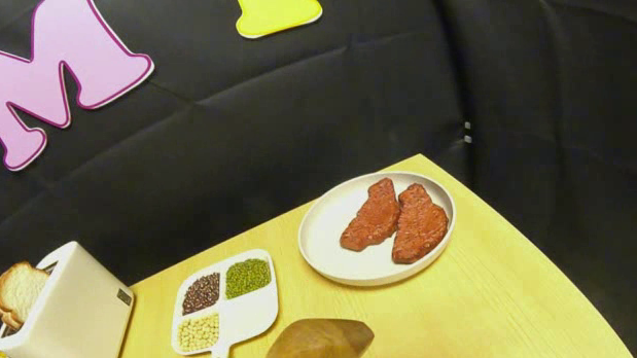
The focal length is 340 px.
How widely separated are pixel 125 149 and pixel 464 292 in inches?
23.23

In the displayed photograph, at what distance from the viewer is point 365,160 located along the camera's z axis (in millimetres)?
729

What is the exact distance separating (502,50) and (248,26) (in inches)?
19.96

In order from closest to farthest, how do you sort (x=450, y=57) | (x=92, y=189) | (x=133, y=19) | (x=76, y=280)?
1. (x=76, y=280)
2. (x=133, y=19)
3. (x=92, y=189)
4. (x=450, y=57)

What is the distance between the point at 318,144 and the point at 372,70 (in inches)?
8.41

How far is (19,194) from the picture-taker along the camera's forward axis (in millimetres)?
462

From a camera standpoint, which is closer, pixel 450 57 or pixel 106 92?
pixel 106 92

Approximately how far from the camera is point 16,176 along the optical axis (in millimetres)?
450

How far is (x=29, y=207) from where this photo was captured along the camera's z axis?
479 mm

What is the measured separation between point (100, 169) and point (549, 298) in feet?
2.336

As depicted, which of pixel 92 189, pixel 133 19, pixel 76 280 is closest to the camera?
pixel 76 280

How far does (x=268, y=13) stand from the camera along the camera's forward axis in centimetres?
54.1

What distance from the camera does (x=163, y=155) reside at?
1.863 feet

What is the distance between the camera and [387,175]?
48.5cm

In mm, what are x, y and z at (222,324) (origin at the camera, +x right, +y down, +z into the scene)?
(-113, 194, 347)

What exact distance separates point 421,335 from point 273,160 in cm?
47.3

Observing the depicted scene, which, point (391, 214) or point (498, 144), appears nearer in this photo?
point (391, 214)

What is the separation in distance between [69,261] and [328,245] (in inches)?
14.91

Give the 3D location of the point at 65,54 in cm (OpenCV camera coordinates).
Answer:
(-42.7, -29.3, 42.4)

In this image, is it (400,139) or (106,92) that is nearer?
(106,92)

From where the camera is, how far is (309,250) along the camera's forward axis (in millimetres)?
408

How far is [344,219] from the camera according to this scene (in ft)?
1.505

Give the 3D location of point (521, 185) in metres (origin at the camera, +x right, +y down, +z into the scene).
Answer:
(0.500, -0.011, 0.709)
